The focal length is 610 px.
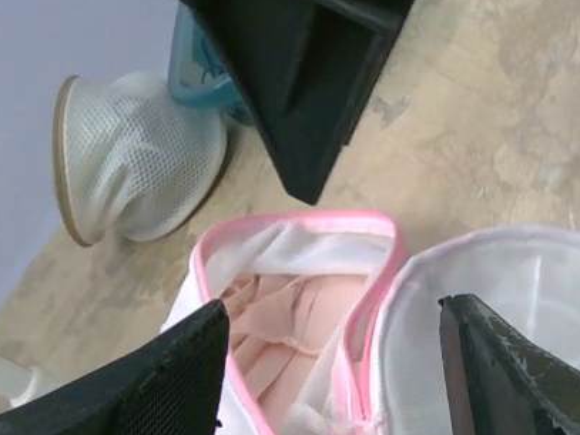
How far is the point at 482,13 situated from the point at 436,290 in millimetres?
303

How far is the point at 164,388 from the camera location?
0.10 meters

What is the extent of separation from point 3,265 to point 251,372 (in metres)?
0.58

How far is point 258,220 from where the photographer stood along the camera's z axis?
382mm

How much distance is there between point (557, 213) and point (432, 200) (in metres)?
0.09

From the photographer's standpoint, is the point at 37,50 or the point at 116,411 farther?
the point at 37,50

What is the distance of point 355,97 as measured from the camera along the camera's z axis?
19.7 cm

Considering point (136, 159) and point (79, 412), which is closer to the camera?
point (79, 412)

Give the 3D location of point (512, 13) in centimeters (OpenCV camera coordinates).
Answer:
(17.9, -16.4, 46.9)

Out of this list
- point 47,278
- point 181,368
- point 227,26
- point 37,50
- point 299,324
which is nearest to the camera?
point 181,368

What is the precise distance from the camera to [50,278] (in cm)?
72.5

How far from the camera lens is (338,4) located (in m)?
0.17

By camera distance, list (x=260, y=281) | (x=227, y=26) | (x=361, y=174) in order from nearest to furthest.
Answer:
(x=227, y=26)
(x=260, y=281)
(x=361, y=174)

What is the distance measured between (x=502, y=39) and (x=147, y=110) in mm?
315

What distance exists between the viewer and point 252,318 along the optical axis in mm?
344

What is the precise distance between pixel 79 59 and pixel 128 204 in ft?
1.13

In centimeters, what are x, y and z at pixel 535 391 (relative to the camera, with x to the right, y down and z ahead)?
(3.6, 2.5, 8.5)

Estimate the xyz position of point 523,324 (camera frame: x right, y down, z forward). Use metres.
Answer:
(0.119, 0.054, 0.299)

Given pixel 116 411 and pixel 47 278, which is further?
pixel 47 278

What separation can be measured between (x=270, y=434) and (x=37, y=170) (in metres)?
0.65

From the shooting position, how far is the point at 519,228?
0.996 ft

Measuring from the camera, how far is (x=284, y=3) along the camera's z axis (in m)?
0.19

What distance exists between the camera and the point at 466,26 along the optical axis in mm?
498
